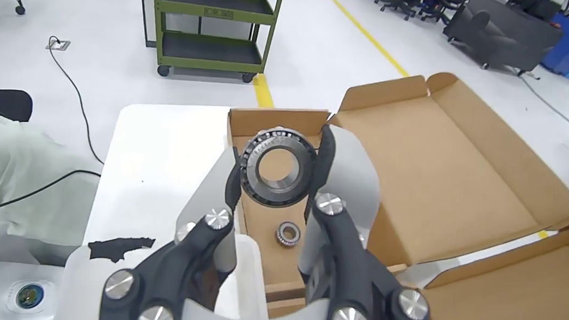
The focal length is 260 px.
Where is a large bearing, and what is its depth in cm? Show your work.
Location: (286, 191)
Edges: (269, 205), (283, 128)
Size in the image = sqrt((283 - 269)**2 + (205 - 128)**2) = 78 px
Physical size ~ 3.9 cm
Depth = focal length * physical size / size in the image = 260 * 3.9 / 78 = 13.0 cm
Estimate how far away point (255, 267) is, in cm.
28.0
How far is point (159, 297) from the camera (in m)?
0.063
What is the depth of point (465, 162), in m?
0.417
